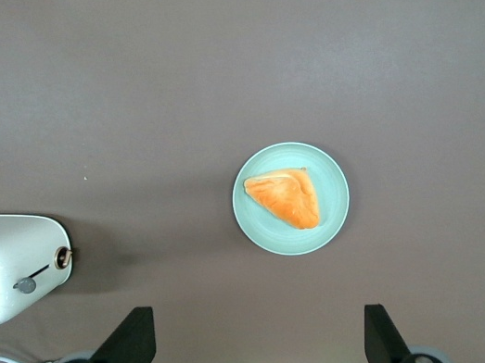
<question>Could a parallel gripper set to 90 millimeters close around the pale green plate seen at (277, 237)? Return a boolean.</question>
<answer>false</answer>
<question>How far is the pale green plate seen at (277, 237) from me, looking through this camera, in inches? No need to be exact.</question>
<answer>It's roughly 25 inches from the lens.</answer>
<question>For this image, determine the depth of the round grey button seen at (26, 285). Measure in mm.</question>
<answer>That's 512 millimeters.</answer>
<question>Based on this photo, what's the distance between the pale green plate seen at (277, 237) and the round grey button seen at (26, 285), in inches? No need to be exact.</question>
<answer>I'd say 15 inches.</answer>
